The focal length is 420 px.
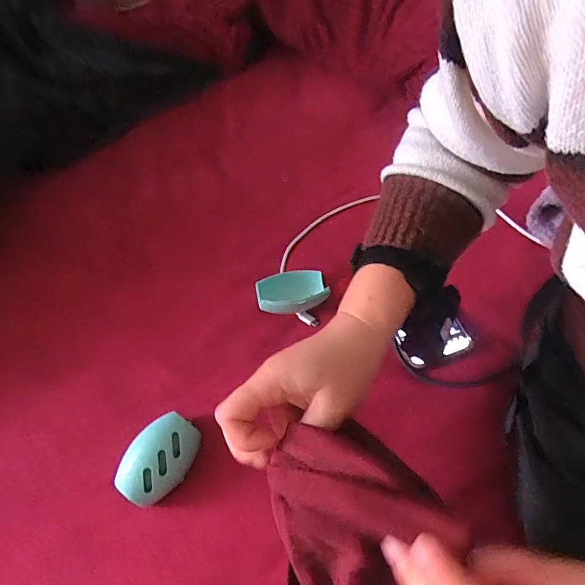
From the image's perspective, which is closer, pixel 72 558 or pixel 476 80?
pixel 476 80

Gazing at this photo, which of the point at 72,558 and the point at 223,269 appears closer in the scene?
the point at 72,558

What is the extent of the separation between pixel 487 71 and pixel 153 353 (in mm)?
451

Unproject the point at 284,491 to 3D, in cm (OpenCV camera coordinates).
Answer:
(-0.5, 12.6, 26.4)

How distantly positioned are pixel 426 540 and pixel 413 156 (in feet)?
0.909

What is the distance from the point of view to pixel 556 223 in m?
0.525

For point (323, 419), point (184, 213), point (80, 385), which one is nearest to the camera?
point (323, 419)

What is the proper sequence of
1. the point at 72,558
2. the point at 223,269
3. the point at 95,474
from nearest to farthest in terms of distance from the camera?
the point at 72,558, the point at 95,474, the point at 223,269

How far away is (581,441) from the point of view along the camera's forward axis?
32.3 centimetres

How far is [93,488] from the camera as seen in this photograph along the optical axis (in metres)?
0.442

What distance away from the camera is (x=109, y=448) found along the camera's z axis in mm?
461

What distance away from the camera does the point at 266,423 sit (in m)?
0.290

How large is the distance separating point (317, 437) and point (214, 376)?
0.261 metres

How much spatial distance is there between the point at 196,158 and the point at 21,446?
52.2 centimetres

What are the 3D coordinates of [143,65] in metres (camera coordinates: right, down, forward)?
(-0.271, -0.413, 0.760)

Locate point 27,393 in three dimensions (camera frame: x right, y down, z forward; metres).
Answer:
(-0.316, 0.121, 0.497)

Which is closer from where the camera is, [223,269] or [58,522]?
[58,522]

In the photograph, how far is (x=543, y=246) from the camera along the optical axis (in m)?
0.521

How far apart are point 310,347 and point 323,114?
609 mm

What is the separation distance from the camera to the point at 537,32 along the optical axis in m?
0.178

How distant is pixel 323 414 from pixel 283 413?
30 millimetres

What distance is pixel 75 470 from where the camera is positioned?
455 mm

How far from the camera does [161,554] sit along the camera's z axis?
39.5cm
